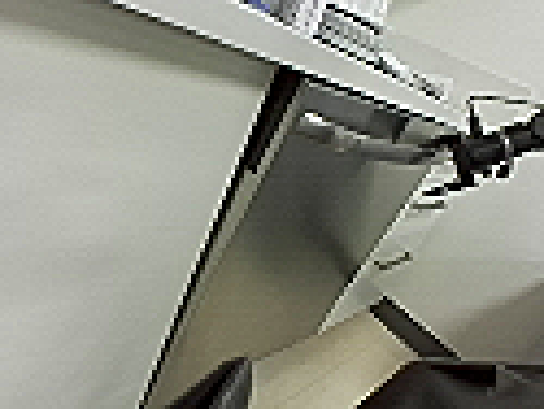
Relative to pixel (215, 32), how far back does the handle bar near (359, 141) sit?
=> 9.4 inches
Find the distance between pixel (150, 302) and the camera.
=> 22.1 inches
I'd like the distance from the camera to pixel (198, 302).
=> 24.5 inches
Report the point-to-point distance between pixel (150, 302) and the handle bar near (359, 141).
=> 14.6 inches
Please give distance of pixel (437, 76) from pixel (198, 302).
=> 47.3 inches
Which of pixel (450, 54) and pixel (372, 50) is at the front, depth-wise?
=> pixel (372, 50)
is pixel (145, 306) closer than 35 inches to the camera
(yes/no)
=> yes
